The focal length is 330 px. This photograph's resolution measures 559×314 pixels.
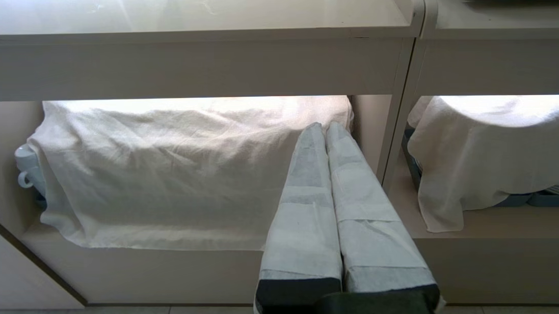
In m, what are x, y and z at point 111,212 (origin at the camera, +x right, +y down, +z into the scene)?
(-0.401, 0.133, 0.820)

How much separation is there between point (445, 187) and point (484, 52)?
0.397 metres

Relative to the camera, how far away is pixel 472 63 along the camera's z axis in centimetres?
43.5

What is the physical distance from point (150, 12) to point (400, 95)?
38.1 cm

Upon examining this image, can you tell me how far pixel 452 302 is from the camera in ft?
3.247

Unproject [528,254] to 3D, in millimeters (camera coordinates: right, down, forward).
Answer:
(609, 238, 779)

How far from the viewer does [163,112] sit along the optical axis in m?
0.788

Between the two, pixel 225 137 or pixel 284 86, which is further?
pixel 225 137

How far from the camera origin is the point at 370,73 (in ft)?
1.502

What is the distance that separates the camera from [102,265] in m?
0.896

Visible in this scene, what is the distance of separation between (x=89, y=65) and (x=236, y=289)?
73.3 cm

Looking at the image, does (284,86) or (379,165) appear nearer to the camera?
(284,86)

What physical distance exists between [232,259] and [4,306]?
31.69 inches

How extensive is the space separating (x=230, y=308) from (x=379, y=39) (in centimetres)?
94.4

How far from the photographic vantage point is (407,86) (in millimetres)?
474

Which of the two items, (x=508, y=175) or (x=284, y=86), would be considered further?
(x=508, y=175)

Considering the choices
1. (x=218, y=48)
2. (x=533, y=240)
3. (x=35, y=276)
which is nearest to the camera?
(x=218, y=48)

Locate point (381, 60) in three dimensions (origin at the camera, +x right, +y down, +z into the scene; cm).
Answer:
(14.0, -13.1, 44.4)

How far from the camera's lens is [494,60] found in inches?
16.91

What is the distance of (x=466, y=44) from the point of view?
41.5 centimetres

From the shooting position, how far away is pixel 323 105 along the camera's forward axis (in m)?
0.759

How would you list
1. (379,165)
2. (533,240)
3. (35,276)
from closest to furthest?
(379,165) → (533,240) → (35,276)

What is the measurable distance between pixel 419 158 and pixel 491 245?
0.262m
